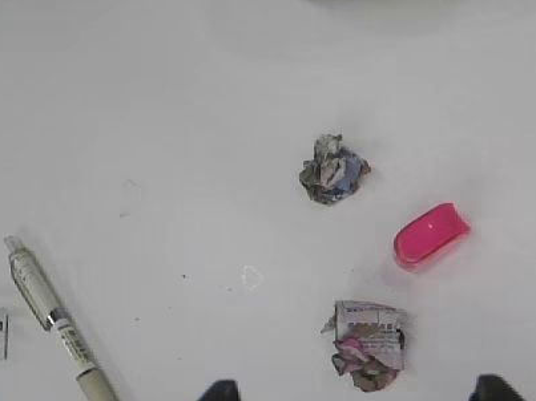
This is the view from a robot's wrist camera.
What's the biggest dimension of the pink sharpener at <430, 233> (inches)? It measures roughly 1.5 in.
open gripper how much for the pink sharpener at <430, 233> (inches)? 0.8 in, roughly.
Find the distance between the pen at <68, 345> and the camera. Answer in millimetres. 362 mm from the camera.
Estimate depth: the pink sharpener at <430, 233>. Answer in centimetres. Somewhere near 31.1 cm.
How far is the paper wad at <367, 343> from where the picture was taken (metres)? The paper wad at <367, 343> sits about 0.314 m away.
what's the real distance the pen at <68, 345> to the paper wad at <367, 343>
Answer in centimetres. My estimate is 17.1 cm.
